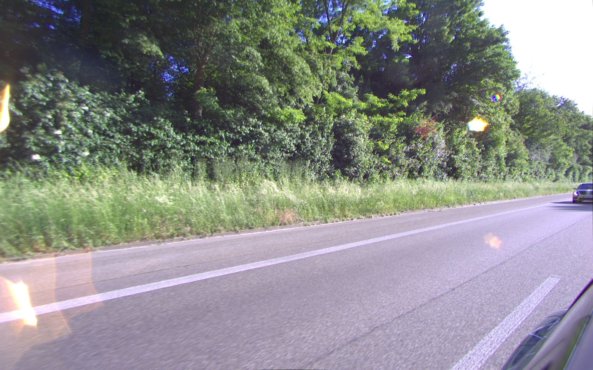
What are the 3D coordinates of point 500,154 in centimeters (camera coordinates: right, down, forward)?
(2373, -302, 3497)

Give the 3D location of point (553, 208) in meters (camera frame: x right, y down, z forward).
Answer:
(13.67, 1.38, 16.07)

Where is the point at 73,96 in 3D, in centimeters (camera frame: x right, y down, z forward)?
(-721, -268, 1008)

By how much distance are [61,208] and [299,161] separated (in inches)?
431

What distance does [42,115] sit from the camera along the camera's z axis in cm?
922

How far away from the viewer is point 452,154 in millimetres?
26865

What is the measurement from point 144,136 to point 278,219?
6.02 m

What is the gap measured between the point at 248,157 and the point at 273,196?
14.5 feet

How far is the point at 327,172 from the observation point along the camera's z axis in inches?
727

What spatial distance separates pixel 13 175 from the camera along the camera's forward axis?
28.6 feet

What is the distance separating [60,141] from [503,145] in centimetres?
4028

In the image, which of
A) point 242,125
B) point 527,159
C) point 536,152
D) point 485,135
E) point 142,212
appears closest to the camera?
point 142,212

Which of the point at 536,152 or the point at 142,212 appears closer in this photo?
the point at 142,212

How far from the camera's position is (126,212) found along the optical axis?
740 cm

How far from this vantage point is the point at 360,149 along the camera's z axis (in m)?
18.6

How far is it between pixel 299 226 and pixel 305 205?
3.47 feet

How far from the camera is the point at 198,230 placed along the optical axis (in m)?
8.03

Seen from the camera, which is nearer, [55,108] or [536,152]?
[55,108]

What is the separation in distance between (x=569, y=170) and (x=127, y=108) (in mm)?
77859

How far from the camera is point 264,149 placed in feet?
47.6

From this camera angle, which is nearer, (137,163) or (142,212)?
(142,212)

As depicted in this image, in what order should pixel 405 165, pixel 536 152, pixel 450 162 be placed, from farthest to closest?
1. pixel 536 152
2. pixel 450 162
3. pixel 405 165

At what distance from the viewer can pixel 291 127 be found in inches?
632
